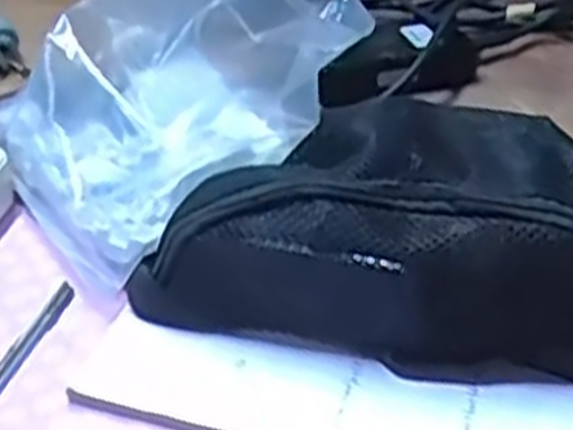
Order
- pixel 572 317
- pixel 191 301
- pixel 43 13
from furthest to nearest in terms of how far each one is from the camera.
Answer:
1. pixel 43 13
2. pixel 191 301
3. pixel 572 317

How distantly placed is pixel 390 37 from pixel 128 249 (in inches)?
13.05

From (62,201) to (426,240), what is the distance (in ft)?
0.738

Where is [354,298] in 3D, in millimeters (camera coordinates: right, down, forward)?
(33, 41, 516)

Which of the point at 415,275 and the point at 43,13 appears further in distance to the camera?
the point at 43,13

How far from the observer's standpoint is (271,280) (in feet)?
1.726

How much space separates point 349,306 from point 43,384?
0.501 ft

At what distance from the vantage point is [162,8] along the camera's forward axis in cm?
70.5

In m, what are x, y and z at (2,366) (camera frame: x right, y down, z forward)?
(-0.139, 0.074, 0.532)

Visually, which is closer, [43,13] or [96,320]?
[96,320]

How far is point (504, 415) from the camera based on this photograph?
19.54 inches

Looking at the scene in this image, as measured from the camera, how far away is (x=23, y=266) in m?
0.607

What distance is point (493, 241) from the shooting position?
19.29 inches

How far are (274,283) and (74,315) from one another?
11.4 cm

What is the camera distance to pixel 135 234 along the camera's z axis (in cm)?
58.5

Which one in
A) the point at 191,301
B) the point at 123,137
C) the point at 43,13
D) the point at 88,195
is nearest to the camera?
the point at 191,301

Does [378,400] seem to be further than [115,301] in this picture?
No

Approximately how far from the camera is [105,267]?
1.888ft

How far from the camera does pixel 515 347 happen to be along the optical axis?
0.500m

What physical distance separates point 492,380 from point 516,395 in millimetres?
18

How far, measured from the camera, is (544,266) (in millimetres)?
485

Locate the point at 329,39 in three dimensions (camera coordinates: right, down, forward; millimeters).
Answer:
(24, -97, 595)

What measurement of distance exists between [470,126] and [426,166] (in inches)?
1.36
